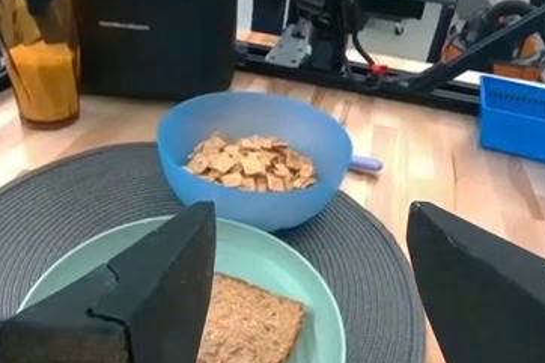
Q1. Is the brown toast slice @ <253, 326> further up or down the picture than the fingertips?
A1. Down

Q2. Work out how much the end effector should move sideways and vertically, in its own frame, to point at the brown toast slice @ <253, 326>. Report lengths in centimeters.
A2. Left: 2.0 centimeters, down: 16.3 centimeters

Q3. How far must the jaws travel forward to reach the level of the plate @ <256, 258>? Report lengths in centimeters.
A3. 21.7 centimeters

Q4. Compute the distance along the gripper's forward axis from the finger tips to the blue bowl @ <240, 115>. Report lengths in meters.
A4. 0.390 meters

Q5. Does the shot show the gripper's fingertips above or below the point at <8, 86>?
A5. Below

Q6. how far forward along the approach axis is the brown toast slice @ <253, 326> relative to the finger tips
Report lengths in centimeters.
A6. 15.4 centimeters

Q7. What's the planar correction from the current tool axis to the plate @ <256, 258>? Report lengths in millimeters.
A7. Left: 20 millimeters, down: 155 millimeters

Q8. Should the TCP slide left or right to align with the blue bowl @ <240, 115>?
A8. Left

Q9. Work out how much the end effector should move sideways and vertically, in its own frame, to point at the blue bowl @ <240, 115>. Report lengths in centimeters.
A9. Left: 4.2 centimeters, down: 9.6 centimeters

